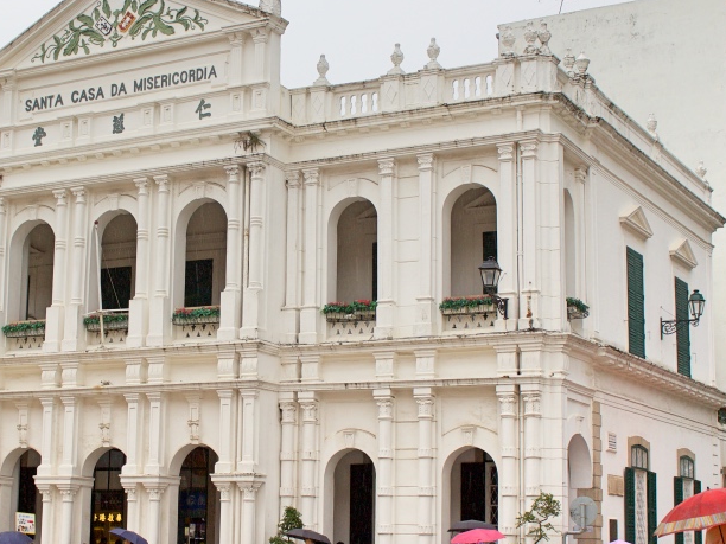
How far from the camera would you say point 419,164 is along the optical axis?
86.5 feet

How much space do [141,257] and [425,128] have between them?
652 centimetres

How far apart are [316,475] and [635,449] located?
7.22 meters

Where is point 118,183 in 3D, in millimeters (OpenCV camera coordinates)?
(-5188, -1886, 28748)

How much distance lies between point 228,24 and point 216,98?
1568 mm

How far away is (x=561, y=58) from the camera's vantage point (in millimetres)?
41338

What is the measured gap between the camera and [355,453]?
28510 millimetres

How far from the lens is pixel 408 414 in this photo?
25892mm

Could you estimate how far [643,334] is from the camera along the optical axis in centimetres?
3030

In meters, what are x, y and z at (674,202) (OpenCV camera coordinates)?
(7.46, -1.68, 33.27)

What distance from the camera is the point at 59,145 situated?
96.6 feet

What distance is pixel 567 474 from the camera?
2490cm

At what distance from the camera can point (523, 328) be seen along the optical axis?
81.9ft

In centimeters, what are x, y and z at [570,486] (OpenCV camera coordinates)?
(395, 410, 2639)

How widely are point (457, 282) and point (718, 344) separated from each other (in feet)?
43.5

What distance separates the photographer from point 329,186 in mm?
27476

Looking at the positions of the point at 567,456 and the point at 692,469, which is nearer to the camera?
the point at 567,456

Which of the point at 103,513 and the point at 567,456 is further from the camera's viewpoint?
the point at 103,513

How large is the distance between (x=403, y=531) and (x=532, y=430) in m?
3.05

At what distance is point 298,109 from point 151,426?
707cm

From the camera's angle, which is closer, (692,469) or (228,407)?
(228,407)
